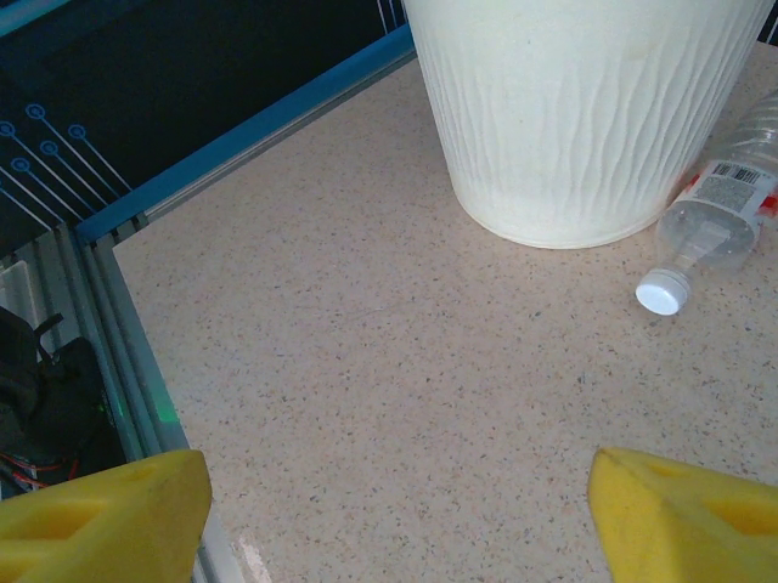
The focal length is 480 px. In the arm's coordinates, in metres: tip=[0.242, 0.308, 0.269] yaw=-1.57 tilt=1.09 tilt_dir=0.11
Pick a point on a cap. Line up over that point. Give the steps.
Cap: at (663, 292)
Where the gripper would land: (481, 581)
Error right in the image ≈ 0.147 m
Error up in the image ≈ 0.168 m
Image right, in the arm's axes = (cos(yaw), sin(yaw)) = (cos(-1.57), sin(-1.57)) = (0.001, -1.000)
Image up, in the arm's axes = (-sin(yaw), cos(yaw)) = (1.000, 0.001)
Move = error right * image right + error up * image up = 0.147 * (0.001, -1.000) + 0.168 * (1.000, 0.001) = (0.168, -0.147) m
Goal = tip + move = (0.242, 0.308) + (0.168, -0.147) = (0.410, 0.161) m
Distance to move = sqrt(0.168^2 + (-0.147)^2) = 0.223 m
Lined up already (within 0.02 m)? 0.223 >= 0.02, so no
